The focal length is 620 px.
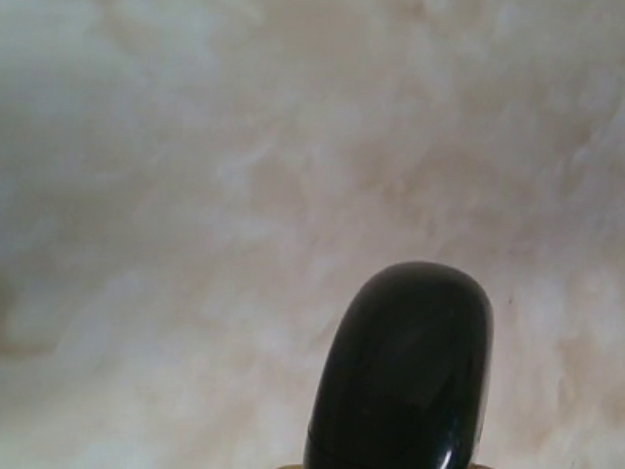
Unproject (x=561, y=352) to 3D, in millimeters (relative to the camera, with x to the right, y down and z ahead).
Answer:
(115, 55, 275)

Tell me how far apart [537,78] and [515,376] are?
0.155 meters

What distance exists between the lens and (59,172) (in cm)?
18.6

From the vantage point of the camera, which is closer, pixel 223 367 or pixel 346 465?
pixel 346 465

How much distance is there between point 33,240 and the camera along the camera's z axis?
0.178 meters

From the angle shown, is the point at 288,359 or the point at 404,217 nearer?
the point at 288,359

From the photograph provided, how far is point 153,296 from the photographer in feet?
0.623

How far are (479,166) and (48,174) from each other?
175 millimetres

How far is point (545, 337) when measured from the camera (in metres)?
0.271

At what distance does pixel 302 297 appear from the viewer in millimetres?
215

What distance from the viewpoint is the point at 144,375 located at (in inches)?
7.18

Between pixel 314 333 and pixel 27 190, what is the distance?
9.7cm

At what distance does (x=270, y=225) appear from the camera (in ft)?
0.707

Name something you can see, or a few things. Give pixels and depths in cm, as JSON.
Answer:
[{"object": "charging case", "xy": [403, 384], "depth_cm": 6.9}]

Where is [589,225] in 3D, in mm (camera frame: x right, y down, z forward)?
(143, -5, 308)

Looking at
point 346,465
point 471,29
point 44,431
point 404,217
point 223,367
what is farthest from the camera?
point 471,29

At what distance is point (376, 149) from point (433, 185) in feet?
0.099

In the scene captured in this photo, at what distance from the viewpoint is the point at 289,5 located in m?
0.243
